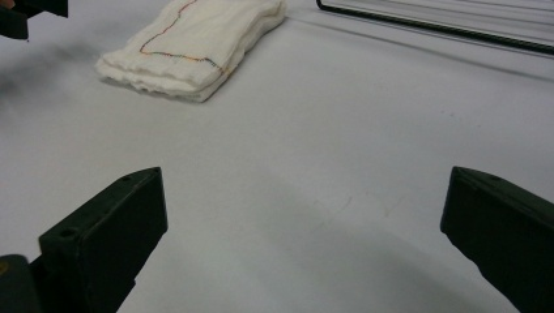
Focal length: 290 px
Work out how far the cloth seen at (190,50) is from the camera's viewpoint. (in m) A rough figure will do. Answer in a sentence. I'd say 0.24 metres.
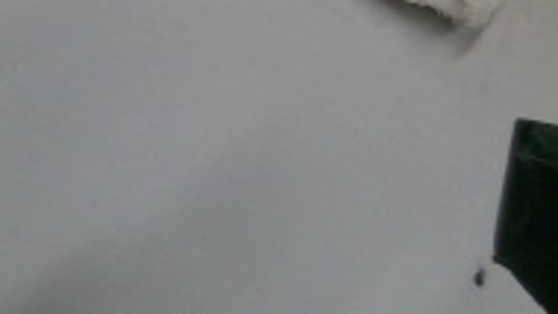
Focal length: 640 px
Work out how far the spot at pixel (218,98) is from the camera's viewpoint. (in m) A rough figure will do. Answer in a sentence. I'd say 0.18 metres.
